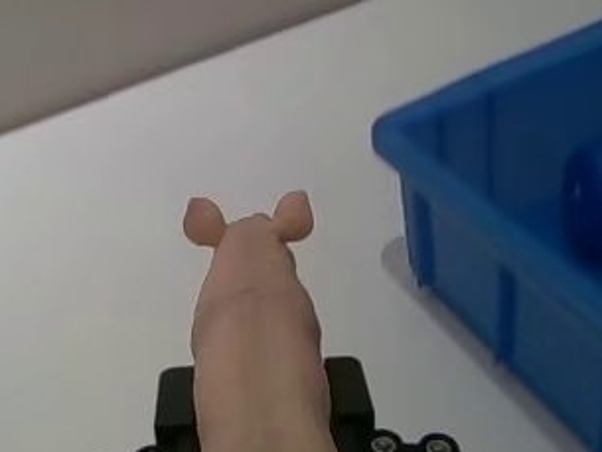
Input: distance camera the pig doll at (255,389)
A. 8.6 cm
B. 15.7 cm
Output: B
Input: distance camera the box at (502,263)
A. 6.9 cm
B. 13.1 cm
C. 24.7 cm
D. 46.6 cm
Output: C
Input: distance camera the spot at (421,263)
A. 64.8 cm
B. 31.0 cm
C. 135.5 cm
D. 14.9 cm
Output: B
Input: distance camera the spot at (101,439)
A. 28.9 cm
B. 16.7 cm
C. 49.9 cm
Output: A
Input: distance camera the spot at (150,393)
A. 30.2 cm
B. 57.9 cm
Output: A
Input: distance camera the spot at (535,346)
A. 57.6 cm
B. 26.2 cm
Output: B
